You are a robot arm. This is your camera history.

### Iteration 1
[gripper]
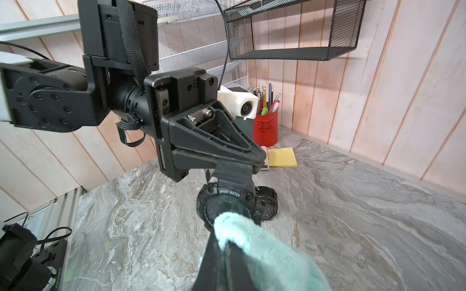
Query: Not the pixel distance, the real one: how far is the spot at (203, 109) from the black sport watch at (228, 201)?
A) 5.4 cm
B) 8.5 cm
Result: B)
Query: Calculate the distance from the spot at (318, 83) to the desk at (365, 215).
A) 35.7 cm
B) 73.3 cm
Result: A)

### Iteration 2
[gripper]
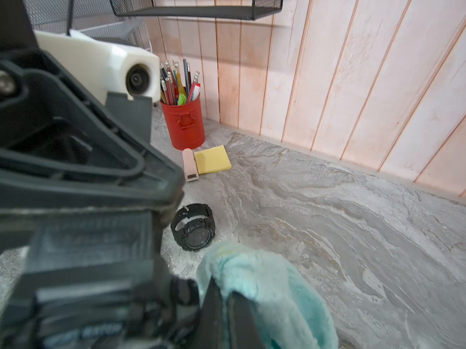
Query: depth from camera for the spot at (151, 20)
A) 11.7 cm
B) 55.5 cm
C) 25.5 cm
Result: B)
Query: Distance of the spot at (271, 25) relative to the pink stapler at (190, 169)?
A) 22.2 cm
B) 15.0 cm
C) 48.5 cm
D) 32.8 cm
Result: D)
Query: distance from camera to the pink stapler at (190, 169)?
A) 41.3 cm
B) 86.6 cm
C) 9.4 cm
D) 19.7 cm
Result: A)
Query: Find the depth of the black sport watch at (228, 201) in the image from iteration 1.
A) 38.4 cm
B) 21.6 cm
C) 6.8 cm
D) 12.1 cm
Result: D)
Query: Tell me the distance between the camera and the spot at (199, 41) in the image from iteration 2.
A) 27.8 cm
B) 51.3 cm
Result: B)
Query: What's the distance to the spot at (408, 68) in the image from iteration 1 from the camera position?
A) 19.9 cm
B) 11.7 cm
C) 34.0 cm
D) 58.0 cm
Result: C)
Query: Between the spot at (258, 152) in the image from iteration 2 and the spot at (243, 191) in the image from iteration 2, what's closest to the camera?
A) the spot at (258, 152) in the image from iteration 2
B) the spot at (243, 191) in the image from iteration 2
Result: B)
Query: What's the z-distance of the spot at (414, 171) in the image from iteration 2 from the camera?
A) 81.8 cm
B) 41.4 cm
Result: B)
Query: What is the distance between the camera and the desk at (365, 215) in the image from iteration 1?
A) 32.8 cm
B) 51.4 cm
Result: A)
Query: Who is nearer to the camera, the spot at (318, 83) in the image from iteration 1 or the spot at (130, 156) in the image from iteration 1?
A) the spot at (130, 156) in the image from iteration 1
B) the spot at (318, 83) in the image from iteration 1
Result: B)
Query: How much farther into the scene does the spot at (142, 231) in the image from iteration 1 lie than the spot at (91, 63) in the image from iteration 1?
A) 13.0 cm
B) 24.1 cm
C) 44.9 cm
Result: B)
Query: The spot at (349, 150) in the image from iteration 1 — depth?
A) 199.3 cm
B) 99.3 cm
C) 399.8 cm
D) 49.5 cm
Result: D)
